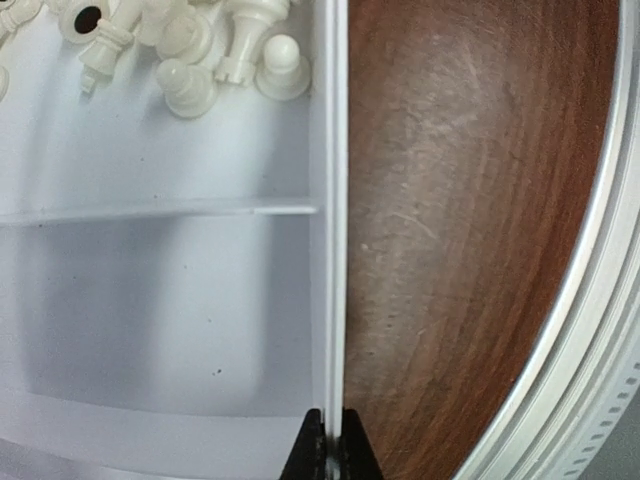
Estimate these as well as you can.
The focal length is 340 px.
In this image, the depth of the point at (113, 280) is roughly 99 millimetres.
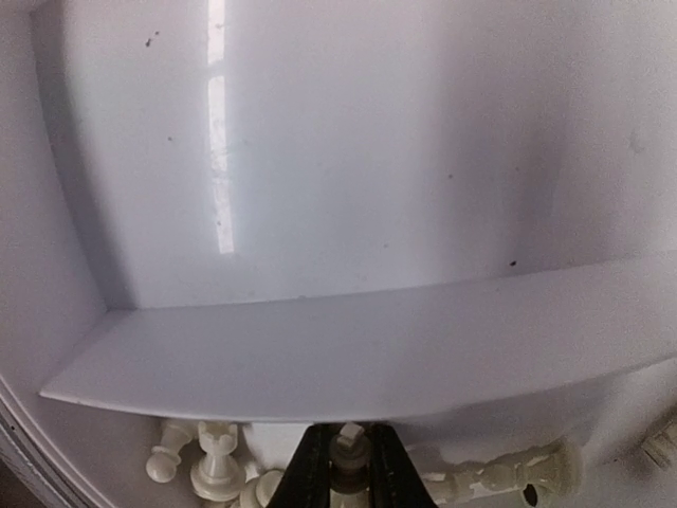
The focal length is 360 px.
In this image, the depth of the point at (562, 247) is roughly 65 millimetres.
